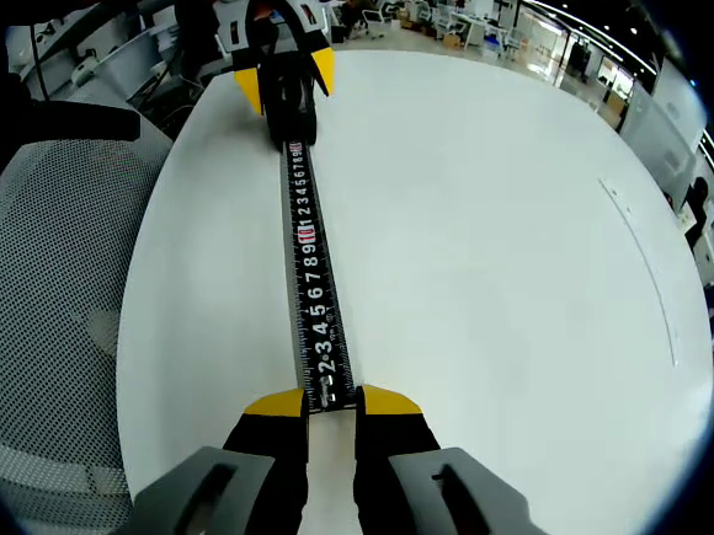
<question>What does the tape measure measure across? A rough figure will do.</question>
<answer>Around 2 centimeters across.</answer>
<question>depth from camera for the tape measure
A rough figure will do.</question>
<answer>11 centimeters, roughly.</answer>
